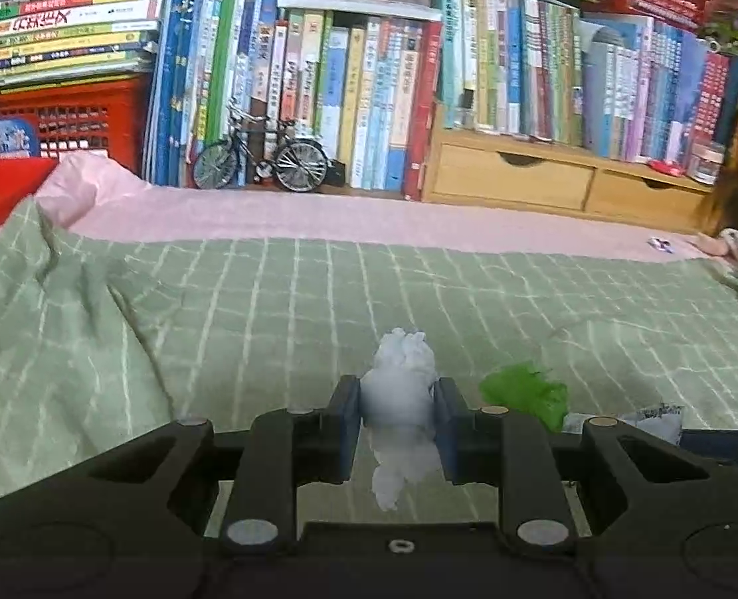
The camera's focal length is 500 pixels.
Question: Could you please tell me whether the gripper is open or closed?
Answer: The gripper is closed around a crumpled white wad.

Question: Please tell me the depth of the spot at pixel (56,284) as seen from the camera. Use cm. A rough figure will do. Tell me briefly.
Answer: Close to 34 cm.

Question: Please tell me the depth of the spot at pixel (346,365) as seen from the camera. Use cm. A rough figure will do. Tell me briefly.
Answer: The spot at pixel (346,365) sits about 32 cm away.

Question: Tell me: the crumpled white tissue at pixel (401,382) or the pink sheet at pixel (338,216), which is nearer the camera? Tell me briefly.
Answer: The crumpled white tissue is closest.

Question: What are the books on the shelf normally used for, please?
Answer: Reading and learning

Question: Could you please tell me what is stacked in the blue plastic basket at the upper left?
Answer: The basket is red; it has books stacked on it.

